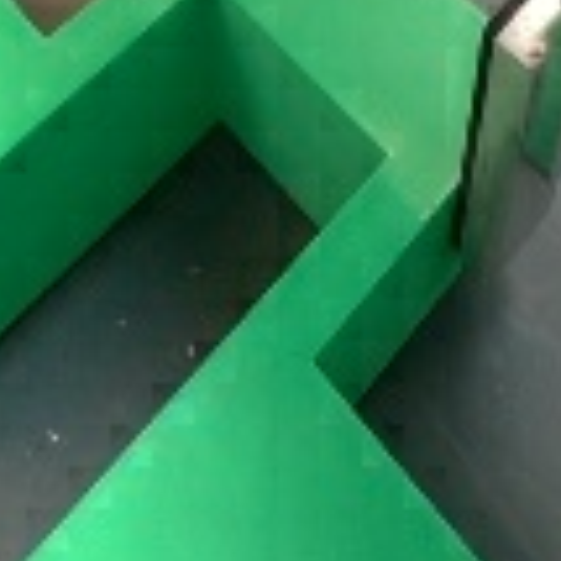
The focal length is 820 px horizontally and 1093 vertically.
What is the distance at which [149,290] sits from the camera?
0.497 ft

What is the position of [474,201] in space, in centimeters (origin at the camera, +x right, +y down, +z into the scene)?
(3.3, -1.0, 13.8)

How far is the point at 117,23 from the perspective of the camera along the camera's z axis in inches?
6.10

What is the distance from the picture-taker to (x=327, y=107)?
147mm

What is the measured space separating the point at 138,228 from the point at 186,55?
29 millimetres

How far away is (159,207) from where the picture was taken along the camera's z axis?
15.9 cm

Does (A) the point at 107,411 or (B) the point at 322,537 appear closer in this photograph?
(B) the point at 322,537

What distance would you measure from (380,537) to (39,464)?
0.060m

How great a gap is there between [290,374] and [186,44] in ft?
0.211

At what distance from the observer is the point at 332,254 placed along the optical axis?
13.3 cm

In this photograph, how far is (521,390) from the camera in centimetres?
14.3

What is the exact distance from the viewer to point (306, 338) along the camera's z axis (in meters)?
0.127

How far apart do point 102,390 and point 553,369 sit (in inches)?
3.14

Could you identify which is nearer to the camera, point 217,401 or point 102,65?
point 217,401

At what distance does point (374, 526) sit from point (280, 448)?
1.6 cm

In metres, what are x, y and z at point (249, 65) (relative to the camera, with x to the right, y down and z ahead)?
(-0.006, -0.032, 0.164)

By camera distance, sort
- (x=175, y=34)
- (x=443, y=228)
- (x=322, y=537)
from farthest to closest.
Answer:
(x=175, y=34) > (x=443, y=228) > (x=322, y=537)

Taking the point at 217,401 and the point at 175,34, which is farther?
the point at 175,34

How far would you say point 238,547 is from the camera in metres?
0.115

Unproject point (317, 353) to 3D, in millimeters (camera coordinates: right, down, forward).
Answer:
(6, 8, 127)

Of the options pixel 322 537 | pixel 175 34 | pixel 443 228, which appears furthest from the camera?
pixel 175 34

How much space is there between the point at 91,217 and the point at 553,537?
9.4cm

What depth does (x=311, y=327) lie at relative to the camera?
0.420 ft
